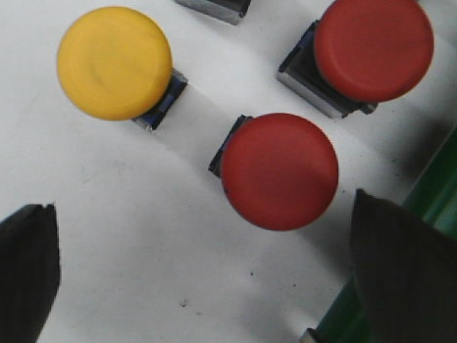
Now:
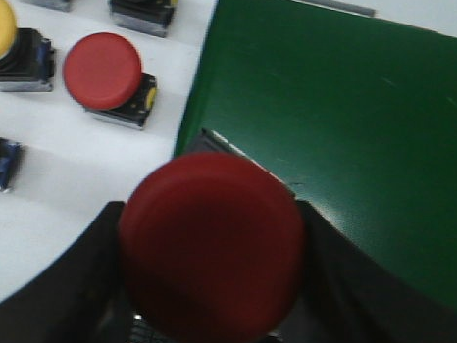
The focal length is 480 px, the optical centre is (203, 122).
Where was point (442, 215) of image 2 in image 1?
out of view
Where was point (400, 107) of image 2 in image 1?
out of view
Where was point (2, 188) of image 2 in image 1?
[151, 128]
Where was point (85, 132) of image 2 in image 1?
[261, 92]
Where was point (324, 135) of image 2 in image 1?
out of view
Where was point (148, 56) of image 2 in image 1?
hidden
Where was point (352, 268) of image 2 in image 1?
on the gripper
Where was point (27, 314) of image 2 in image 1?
on the gripper
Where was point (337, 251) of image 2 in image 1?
on the gripper
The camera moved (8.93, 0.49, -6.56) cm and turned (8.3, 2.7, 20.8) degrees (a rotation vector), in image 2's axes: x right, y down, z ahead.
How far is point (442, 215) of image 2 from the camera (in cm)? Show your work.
In image 1: out of view, so can't triangulate
Estimated depth ≈ 22.2 cm
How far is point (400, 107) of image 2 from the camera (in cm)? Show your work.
In image 1: out of view, so can't triangulate
Estimated depth ≈ 23.2 cm
